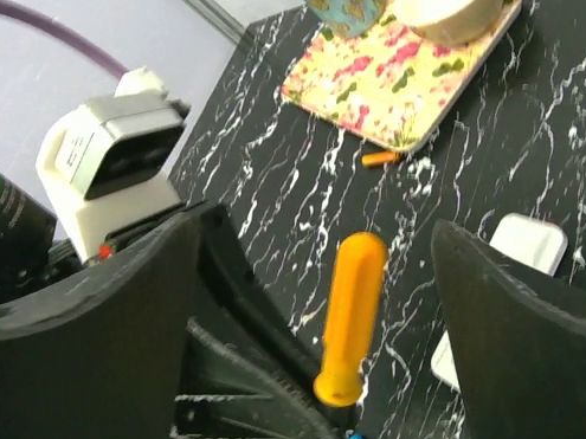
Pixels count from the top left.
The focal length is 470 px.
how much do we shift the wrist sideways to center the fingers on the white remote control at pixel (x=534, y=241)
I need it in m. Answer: right: 0.154 metres
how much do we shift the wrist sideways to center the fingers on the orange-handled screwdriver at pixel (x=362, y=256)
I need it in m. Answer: right: 0.016 metres
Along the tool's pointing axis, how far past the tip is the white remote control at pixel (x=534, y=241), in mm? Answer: 94 millimetres
